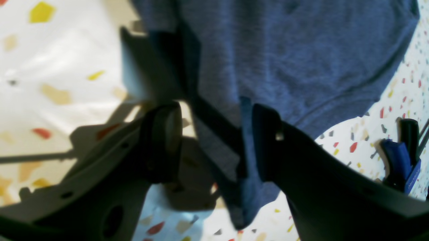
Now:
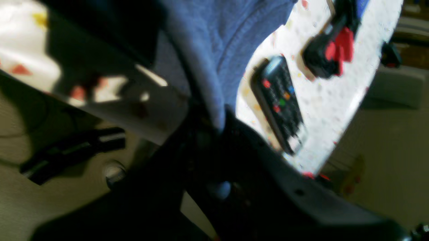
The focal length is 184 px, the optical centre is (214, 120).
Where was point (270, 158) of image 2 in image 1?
on the gripper
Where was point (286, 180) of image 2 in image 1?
on the gripper
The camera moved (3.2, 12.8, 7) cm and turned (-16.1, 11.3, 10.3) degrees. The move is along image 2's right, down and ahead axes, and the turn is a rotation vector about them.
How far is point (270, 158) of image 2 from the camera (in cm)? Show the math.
In image 1: it moves with the camera, so can't triangulate
Depth ≈ 7.2 cm
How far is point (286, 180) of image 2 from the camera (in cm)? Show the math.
In image 1: it moves with the camera, so can't triangulate
Depth ≈ 6.1 cm
